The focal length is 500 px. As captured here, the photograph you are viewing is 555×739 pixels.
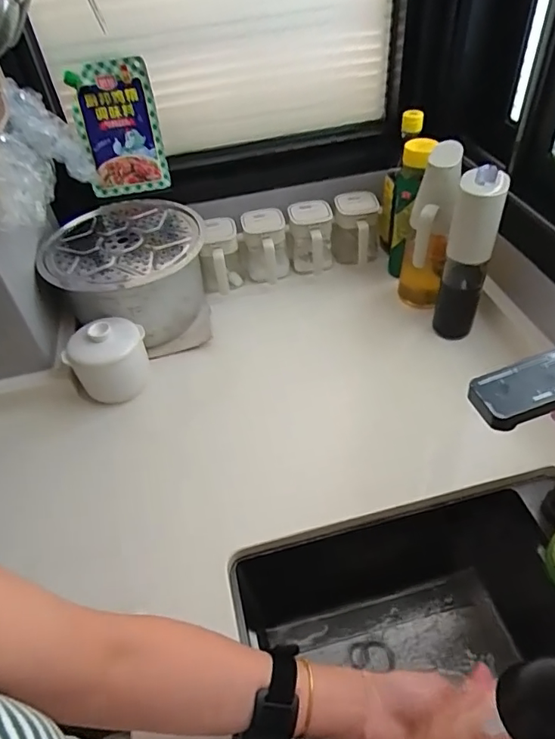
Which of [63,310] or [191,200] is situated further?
[191,200]

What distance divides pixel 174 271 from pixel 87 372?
18.7cm

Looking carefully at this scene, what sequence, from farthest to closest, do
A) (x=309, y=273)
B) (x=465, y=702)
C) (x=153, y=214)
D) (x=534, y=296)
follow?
1. (x=309, y=273)
2. (x=153, y=214)
3. (x=534, y=296)
4. (x=465, y=702)

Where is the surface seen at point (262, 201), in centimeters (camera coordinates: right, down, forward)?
(-2.7, -30.7, 91.2)

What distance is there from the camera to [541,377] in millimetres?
368

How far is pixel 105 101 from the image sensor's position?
797 mm

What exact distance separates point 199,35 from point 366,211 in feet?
1.233

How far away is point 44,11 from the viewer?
2.294 ft

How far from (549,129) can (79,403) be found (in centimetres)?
75.7

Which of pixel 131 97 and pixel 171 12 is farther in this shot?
pixel 131 97

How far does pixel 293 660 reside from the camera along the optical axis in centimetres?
41.8

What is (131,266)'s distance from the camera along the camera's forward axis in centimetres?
71.7

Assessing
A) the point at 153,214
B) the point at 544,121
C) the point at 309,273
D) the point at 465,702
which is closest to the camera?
the point at 465,702

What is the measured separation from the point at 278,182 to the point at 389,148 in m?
0.213

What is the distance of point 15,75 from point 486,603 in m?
1.013

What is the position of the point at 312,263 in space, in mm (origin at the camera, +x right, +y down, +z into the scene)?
(65, -197, 925)

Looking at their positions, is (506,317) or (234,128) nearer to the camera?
(506,317)

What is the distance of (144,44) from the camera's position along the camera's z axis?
765 mm

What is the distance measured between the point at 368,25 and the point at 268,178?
0.298 meters

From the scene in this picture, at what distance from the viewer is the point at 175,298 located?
0.749 meters

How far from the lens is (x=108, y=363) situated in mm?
664

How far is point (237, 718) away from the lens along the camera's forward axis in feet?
1.249

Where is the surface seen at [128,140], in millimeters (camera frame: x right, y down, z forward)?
(-248, -381, 830)
